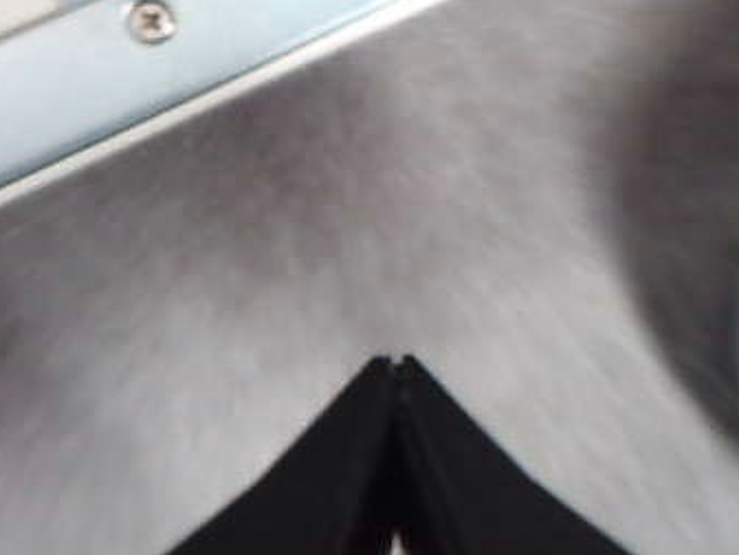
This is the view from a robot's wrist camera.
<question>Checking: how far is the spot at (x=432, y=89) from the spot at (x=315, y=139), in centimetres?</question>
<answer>2.5</answer>
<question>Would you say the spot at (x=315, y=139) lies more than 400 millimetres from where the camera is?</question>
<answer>No</answer>
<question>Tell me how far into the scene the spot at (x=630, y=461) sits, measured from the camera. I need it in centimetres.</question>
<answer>20.3</answer>
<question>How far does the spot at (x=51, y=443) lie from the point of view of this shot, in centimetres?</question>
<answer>18.4</answer>
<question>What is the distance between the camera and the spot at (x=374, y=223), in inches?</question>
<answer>7.5</answer>
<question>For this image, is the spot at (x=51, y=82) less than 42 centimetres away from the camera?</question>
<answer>Yes</answer>
